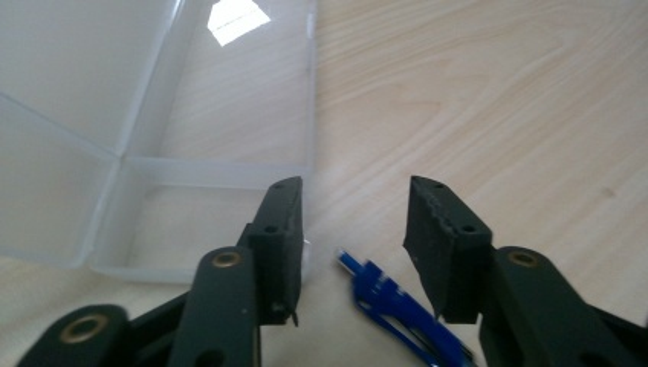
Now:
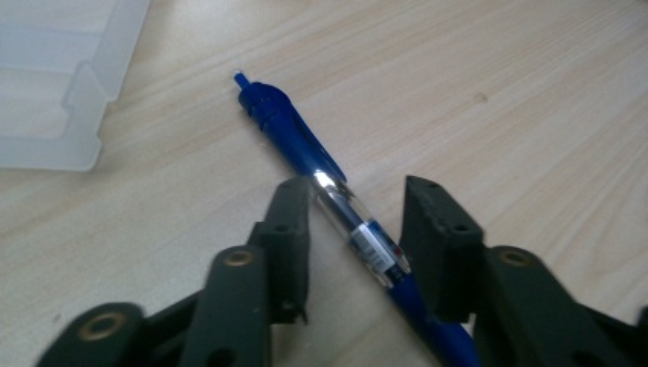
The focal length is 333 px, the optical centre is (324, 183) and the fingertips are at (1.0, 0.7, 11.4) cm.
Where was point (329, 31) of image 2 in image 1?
[464, 131]
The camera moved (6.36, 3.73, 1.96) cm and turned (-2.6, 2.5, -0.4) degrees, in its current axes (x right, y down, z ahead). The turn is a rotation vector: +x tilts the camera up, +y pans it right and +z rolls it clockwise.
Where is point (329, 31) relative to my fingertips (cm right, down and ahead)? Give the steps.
In image 1: (464, 131)
Lens distortion: small
Corrected for the turn = (464, 131) rotated by (2.6, -2.5, 0.4) degrees = (449, 117)
Disparity in x = 449 − 329 = 120 px
Pixels from centre = 449 − 324 = 125 px
Depth = (focal length × move right − pixels from centre × move ahead) ÷ disparity = (333 × 6.36 − 125 × 1.96) ÷ 120 = (2117.88 − 245) ÷ 120 = 1872.88 ÷ 120 = 15.6 cm
Right of the camera = (x − centre x) × depth ÷ focal length = (329 − 324) × 15.6 ÷ 333 = 0.2 cm
Down from the camera = (y − centre y) × depth ÷ focal length = (31 − 183) × 15.6 ÷ 333 = -7.1 cm
Offset = (right, down, depth) − fingertips = (0.2, -7.1, 15.6) − (1.0, 0.7, 11.4) = (-0.8, -7.8, 4.2) cm
Between the fingers? no
